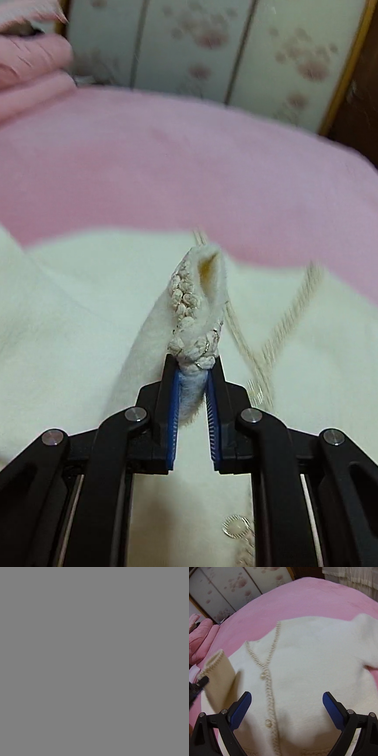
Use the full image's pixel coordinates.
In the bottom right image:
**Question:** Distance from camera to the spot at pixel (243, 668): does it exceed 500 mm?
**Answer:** No

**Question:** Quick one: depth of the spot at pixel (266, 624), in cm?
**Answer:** 39.1 cm

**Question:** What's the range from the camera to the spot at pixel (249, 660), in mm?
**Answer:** 285 mm

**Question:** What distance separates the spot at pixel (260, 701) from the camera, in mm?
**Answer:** 194 mm

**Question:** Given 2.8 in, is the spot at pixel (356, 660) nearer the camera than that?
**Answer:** No

